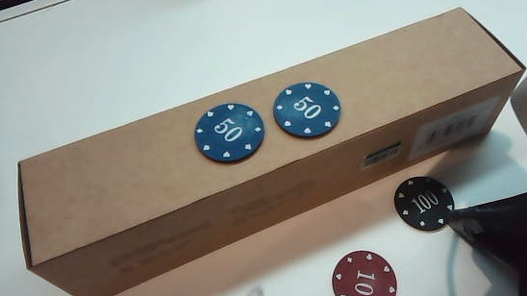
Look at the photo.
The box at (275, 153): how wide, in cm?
Just about 8.9 cm.
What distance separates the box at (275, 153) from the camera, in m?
Roughly 0.237 m from the viewpoint.
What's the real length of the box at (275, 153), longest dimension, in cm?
About 29.0 cm, I think.
